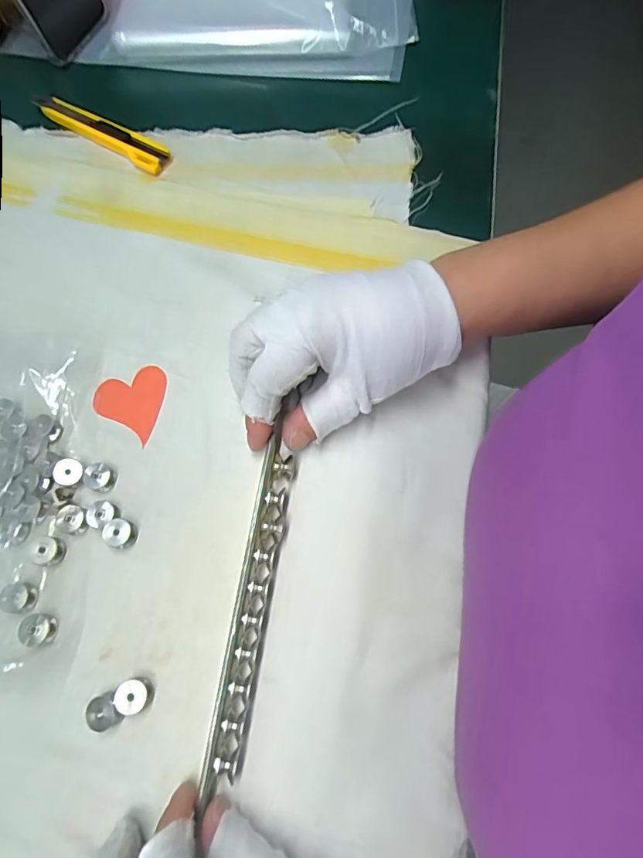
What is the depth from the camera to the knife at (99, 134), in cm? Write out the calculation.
Edge pixels: (37, 101), (167, 166)
Actual size across the line of sight ~ 11.0 cm
Size in pixels = sqrt((167 - 37)**2 + (166 - 101)**2) = 145 px
Focal length ~ 470 px
Distance = focal length * actual size / size in pixels = 470 * 11.0 / 145 = 35.7 cm
